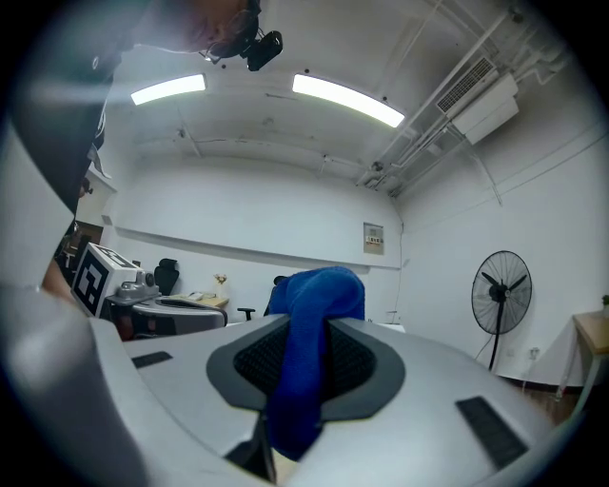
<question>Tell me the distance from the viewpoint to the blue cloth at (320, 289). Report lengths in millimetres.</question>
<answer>101</answer>
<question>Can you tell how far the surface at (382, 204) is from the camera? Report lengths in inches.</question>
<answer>103.3</answer>
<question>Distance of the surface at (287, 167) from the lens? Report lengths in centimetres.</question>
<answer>237.4</answer>
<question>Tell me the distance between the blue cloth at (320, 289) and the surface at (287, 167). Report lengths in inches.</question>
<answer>105.8</answer>
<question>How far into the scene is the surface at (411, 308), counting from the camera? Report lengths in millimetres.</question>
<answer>1948</answer>
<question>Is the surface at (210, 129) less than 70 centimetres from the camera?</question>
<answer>No.</answer>
